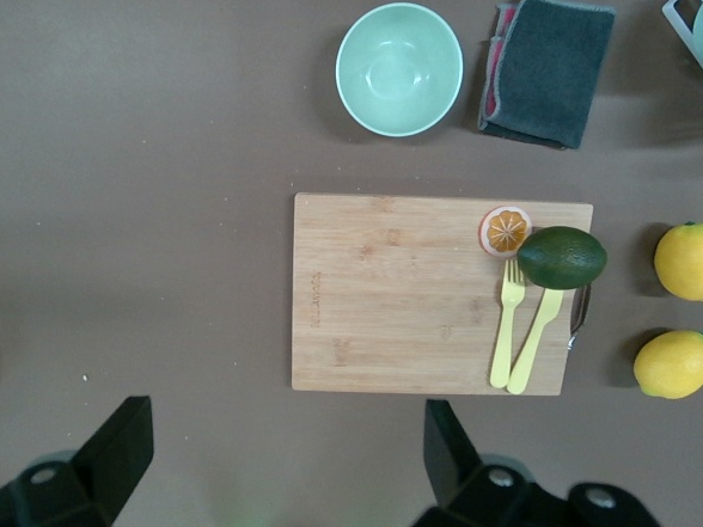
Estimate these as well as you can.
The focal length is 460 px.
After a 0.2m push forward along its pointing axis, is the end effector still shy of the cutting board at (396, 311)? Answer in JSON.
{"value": true}
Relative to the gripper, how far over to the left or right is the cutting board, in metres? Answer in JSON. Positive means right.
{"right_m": 0.099}
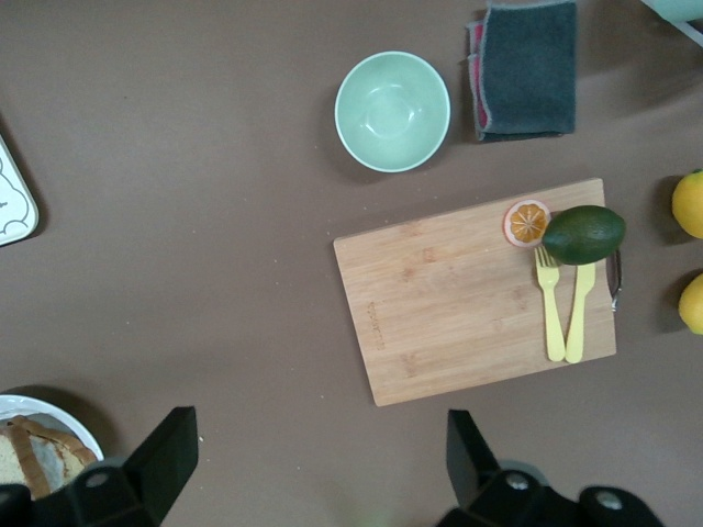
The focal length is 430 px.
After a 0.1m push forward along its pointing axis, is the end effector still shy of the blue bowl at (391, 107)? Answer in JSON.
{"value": true}
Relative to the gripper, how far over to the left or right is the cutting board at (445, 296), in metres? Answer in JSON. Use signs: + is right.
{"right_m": 0.130}
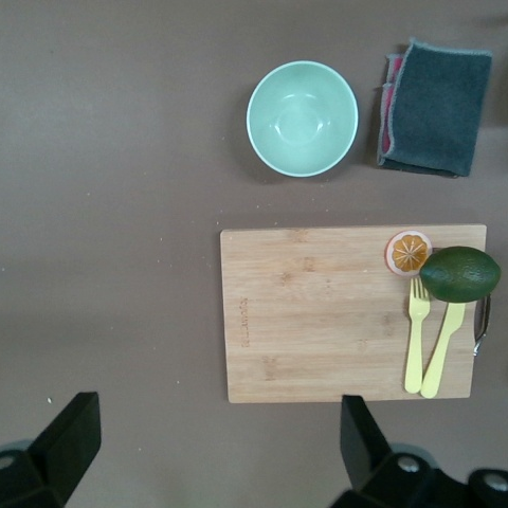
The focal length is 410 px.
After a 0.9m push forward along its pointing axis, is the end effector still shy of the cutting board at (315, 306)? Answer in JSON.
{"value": false}
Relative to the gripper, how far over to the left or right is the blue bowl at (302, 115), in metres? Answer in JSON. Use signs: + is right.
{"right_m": 0.074}
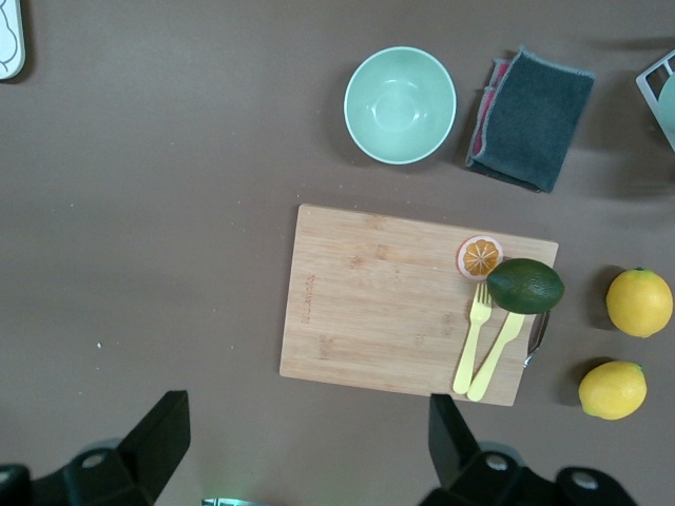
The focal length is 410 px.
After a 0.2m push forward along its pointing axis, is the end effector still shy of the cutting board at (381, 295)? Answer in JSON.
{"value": true}
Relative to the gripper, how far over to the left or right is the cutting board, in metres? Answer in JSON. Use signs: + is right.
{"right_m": 0.068}
